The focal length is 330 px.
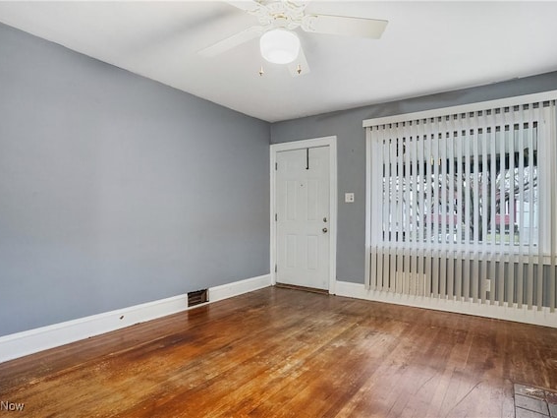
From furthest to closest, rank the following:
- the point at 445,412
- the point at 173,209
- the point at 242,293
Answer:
the point at 242,293
the point at 173,209
the point at 445,412

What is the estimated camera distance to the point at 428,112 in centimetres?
378

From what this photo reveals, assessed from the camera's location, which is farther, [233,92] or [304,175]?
[304,175]

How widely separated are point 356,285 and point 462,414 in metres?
2.54

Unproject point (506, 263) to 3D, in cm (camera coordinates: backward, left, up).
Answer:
(-337, -239, -57)

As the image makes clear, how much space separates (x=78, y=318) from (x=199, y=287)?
4.50 ft

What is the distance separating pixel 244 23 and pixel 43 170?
6.61 feet

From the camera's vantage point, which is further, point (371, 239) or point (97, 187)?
point (371, 239)

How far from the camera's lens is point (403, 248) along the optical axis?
3.96 metres

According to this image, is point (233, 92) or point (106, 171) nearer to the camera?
point (106, 171)

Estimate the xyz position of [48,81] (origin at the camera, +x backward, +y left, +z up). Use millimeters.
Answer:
(-2760, 1924, 1070)

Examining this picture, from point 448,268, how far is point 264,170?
9.42 ft

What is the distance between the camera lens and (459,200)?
356cm

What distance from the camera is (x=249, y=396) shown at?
200 cm

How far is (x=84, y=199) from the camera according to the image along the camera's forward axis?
2974 millimetres

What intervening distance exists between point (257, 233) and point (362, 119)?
7.24 ft

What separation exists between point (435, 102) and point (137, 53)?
324cm

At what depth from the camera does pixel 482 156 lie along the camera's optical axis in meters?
3.43

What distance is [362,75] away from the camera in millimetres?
3318

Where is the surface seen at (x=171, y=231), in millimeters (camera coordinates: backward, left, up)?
(-3711, 1212, -257)

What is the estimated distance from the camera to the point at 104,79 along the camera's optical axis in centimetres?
314

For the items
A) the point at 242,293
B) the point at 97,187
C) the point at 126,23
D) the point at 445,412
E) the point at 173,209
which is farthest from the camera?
the point at 242,293

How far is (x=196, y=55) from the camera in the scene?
2.96 meters
